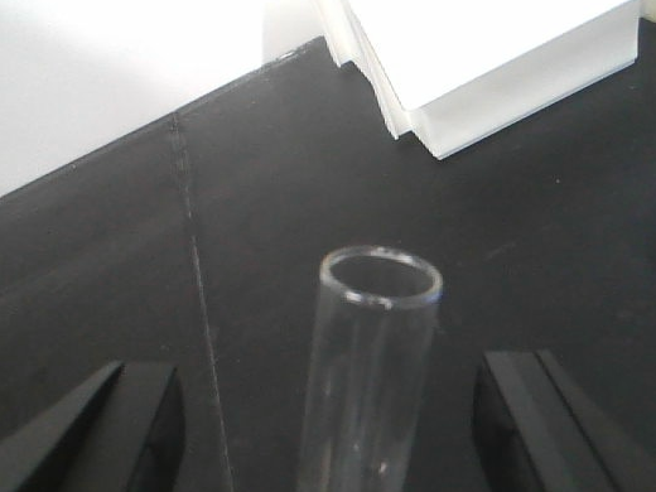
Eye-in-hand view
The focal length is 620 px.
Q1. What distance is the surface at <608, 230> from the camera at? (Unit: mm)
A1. 276 mm.

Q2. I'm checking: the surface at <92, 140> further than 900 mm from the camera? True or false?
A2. False.

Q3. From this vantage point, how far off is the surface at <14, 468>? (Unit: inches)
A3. 3 in.

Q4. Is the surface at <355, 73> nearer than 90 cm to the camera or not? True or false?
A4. True.

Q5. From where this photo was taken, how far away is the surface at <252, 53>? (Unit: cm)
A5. 56 cm.

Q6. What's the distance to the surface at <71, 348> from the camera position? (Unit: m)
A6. 0.37 m.

